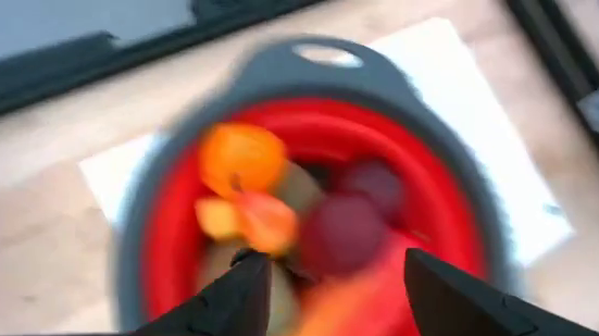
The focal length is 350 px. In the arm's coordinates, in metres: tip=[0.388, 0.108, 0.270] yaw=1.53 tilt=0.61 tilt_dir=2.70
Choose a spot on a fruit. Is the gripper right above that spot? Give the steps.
Fruit: pixel (312, 222)
Where the gripper would land: (282, 267)
Gap right in the image ≈ 0.011 m
Gap up in the image ≈ 0.022 m
Image right, in the arm's axes = (cos(yaw), sin(yaw)) = (cos(1.53), sin(1.53)) = (0.041, 0.999)
Image up, in the arm's axes = (-sin(yaw), cos(yaw)) = (-0.999, 0.041)
Move = gap right × image right + gap up × image up = 0.011 × (0.041, 0.999) + 0.022 × (-0.999, 0.041) = (-0.022, 0.012) m
Goal = tip + move = (0.388, 0.108) + (-0.022, 0.012) = (0.366, 0.120) m
Distance to move = √((-0.022)² + 0.012²) = 0.025 m
Lined up (within 0.02 m)? 0.025 ≥ 0.02, so no
